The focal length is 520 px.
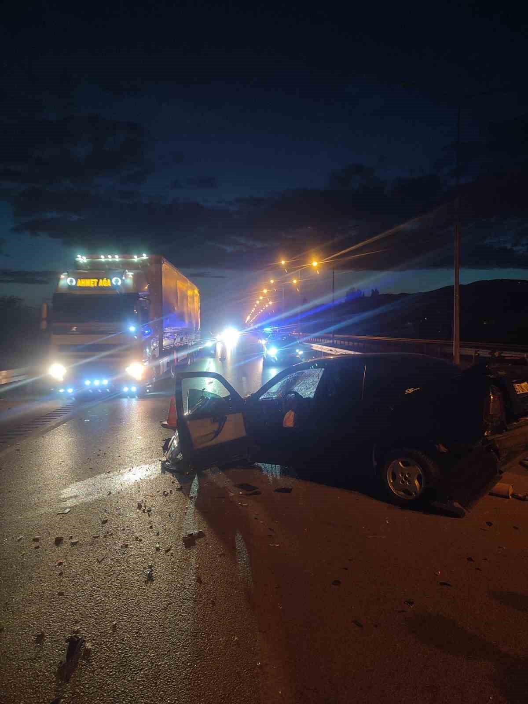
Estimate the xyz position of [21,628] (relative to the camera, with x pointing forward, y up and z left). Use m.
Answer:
(3.56, -1.87, 1.64)

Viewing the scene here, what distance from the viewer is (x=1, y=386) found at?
19797 millimetres

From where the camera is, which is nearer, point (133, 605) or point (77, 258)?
point (133, 605)

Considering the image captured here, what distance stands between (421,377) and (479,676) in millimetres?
3494

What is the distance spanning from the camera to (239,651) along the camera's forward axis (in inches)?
126

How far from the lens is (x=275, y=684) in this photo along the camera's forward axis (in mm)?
2910

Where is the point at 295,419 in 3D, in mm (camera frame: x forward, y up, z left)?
(6848, -882, -405)

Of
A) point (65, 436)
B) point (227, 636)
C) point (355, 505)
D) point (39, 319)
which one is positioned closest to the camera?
point (227, 636)

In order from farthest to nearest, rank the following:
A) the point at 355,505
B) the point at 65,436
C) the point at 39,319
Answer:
the point at 39,319 > the point at 65,436 > the point at 355,505

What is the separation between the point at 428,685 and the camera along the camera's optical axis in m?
2.88

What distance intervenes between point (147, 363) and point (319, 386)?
33.0 feet

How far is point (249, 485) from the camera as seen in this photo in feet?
22.1

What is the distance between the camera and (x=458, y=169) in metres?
15.8

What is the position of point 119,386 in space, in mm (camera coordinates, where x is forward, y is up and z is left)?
(15133, -984, 4171)

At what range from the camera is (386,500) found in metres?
6.01

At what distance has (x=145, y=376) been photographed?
51.6 feet

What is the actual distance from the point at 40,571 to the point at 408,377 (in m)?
4.24

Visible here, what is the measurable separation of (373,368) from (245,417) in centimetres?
188

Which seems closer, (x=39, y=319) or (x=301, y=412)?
(x=301, y=412)

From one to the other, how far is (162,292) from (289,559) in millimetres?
14661

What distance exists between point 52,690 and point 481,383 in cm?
465

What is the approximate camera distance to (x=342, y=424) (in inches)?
251

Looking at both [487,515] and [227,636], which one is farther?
[487,515]
